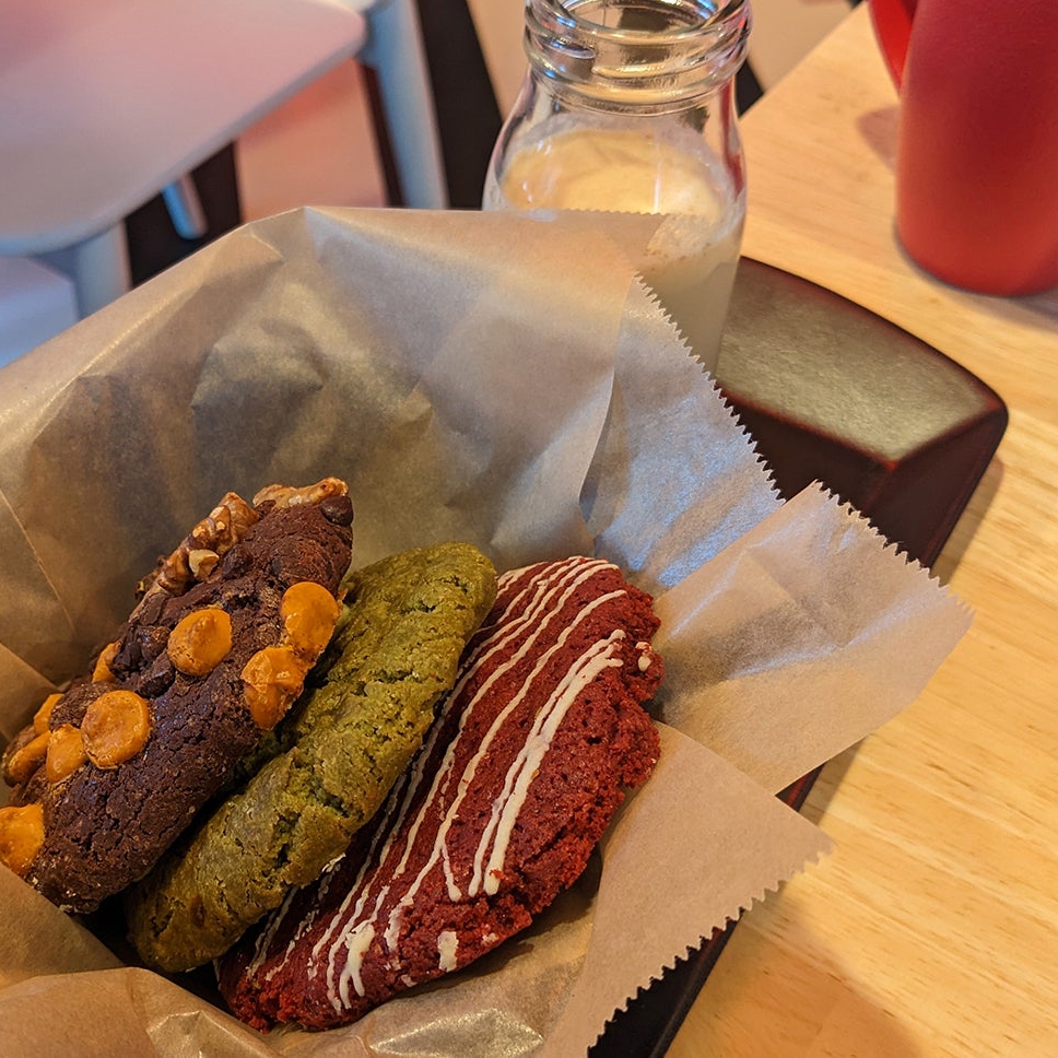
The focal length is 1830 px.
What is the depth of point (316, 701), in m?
0.338
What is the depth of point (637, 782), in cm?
32.4
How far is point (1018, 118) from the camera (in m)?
0.410
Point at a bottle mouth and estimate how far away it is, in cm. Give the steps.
Position in the image: (638, 16)
Edges: (525, 18), (750, 16)
Size in the image = √((750 − 525)² + (18 − 16)²) = 225 px
Physical size ≈ 4.7 cm
Distance = focal length × physical size / size in the image = 1830 × 4.7 / 225 = 38.2 cm
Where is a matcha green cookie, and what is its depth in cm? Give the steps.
Position in the image: (321, 757)
Edges: (161, 967), (475, 551)
Size in the image = √((475 − 161)² + (967 − 551)²) = 521 px
Physical size ≈ 9.4 cm
Distance = focal length × physical size / size in the image = 1830 × 9.4 / 521 = 33.0 cm
